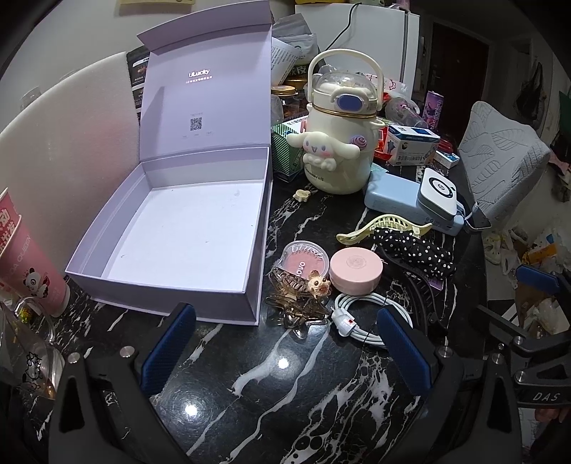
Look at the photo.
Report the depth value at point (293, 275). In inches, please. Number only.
7.8
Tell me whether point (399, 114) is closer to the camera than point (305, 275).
no
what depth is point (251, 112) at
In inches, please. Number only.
10.5
